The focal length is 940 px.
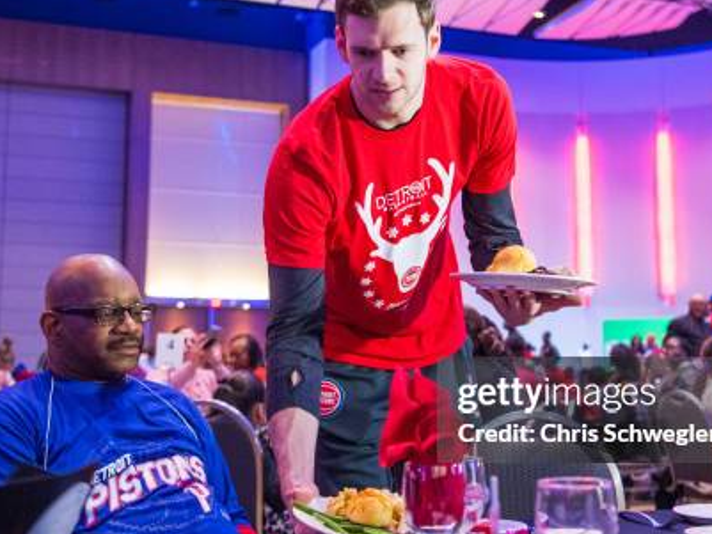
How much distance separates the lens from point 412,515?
1231 millimetres

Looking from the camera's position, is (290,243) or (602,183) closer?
(290,243)

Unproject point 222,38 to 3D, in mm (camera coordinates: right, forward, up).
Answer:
(-1842, 12977, 3163)

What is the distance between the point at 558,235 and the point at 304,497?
1184 cm

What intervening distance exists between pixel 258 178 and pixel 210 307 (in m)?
1.97

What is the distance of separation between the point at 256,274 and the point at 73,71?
3.61 m

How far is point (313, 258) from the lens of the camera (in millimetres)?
2009

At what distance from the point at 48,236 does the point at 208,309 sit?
7.56ft

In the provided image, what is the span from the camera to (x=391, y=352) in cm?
214

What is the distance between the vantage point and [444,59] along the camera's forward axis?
93.6 inches

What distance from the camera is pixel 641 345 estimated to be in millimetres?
11640

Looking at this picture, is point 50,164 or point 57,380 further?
point 50,164

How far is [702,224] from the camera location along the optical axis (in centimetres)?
1282

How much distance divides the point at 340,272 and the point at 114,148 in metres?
11.1

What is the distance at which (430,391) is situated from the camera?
134 cm

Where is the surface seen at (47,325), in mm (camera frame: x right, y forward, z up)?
(-763, 2294, -145)

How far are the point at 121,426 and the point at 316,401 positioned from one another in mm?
526

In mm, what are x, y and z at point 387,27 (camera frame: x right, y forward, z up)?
(65, 1921, 488)

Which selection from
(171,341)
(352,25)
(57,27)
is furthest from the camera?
(57,27)

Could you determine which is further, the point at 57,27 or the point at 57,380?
the point at 57,27

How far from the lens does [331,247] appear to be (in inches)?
83.5

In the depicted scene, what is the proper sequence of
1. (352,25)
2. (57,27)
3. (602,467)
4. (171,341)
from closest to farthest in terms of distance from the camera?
(352,25) < (602,467) < (171,341) < (57,27)

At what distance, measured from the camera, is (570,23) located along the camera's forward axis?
1274 centimetres
